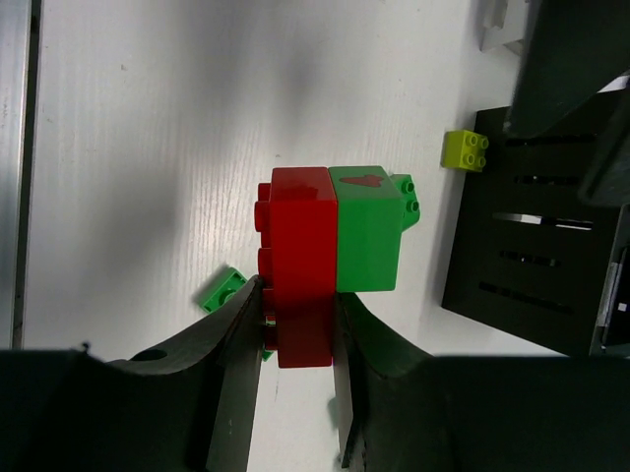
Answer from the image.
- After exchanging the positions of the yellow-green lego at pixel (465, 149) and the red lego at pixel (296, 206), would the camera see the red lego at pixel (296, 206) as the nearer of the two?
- No.
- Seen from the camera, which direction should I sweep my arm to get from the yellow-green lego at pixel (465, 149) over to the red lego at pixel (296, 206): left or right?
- Left.
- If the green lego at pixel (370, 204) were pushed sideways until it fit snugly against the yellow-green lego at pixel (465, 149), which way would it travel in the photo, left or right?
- Right.
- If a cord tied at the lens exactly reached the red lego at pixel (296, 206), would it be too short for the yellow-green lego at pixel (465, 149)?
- Yes.
